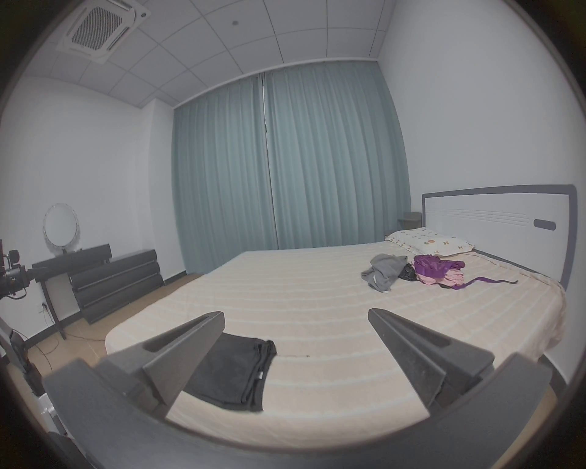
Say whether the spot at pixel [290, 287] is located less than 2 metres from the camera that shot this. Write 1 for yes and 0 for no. 1
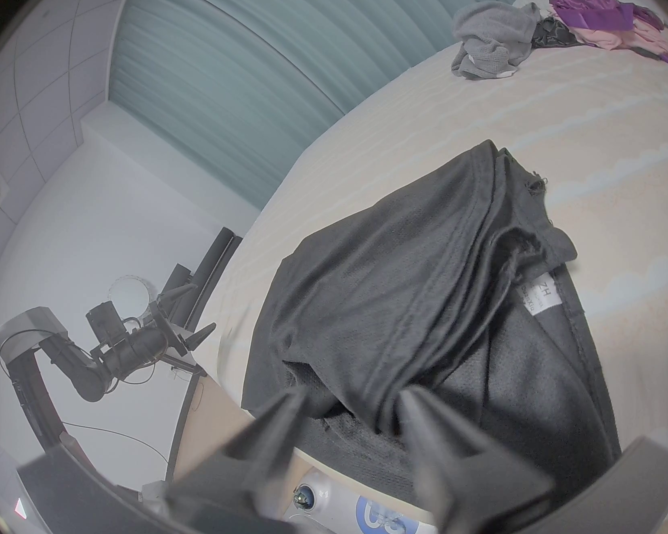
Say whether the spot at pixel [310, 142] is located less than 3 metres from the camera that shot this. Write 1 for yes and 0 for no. 1
